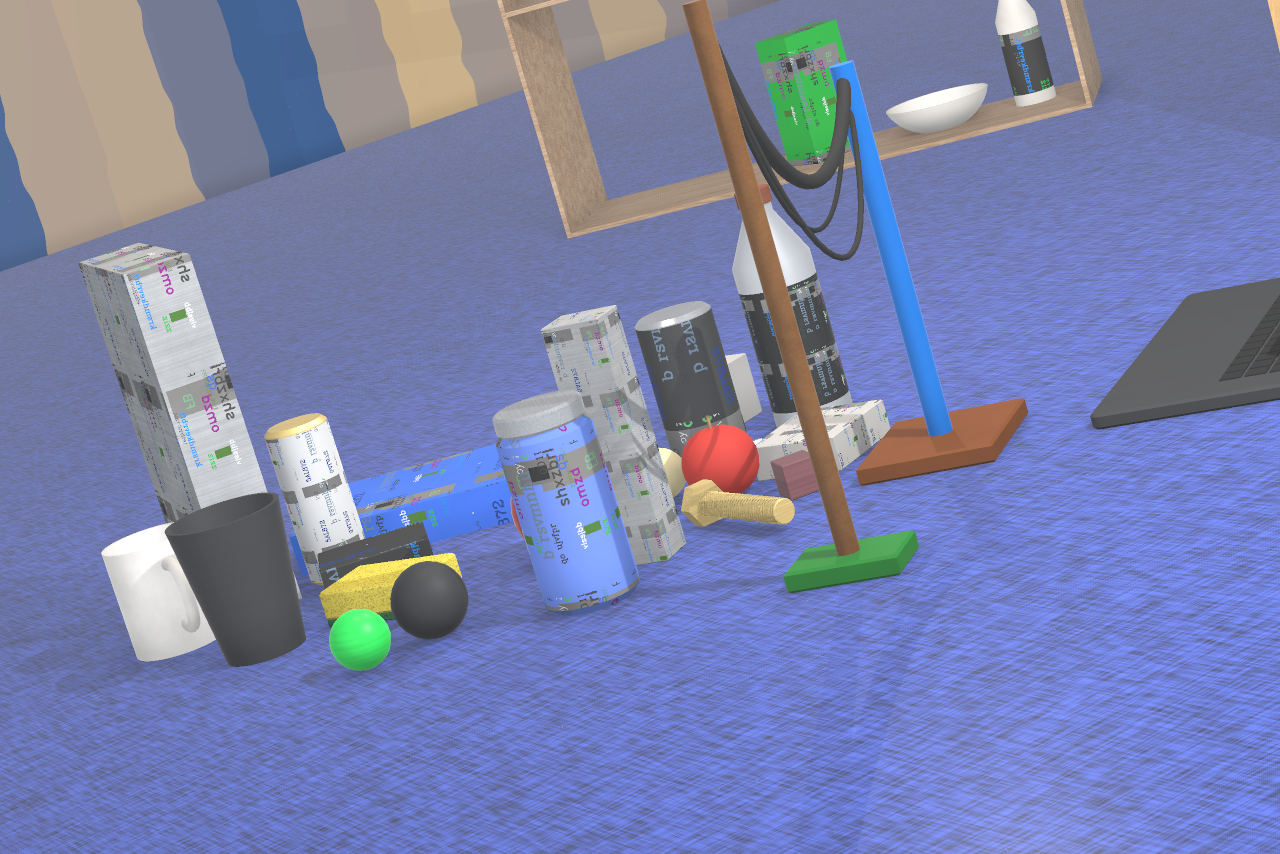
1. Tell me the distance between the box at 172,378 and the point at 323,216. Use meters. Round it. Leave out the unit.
2.7
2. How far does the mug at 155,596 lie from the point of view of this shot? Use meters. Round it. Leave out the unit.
2.2
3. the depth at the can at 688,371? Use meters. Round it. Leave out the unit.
2.3
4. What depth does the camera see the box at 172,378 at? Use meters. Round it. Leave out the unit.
2.2
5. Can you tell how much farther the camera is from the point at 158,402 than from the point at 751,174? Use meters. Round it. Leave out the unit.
0.4
